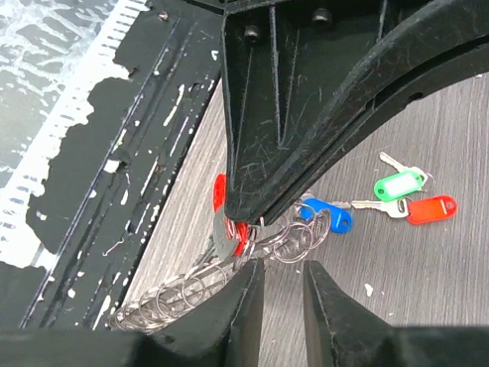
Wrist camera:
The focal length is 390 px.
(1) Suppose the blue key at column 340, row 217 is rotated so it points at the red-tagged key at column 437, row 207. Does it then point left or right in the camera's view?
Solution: right
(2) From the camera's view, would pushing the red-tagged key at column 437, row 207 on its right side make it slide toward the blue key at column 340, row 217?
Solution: yes
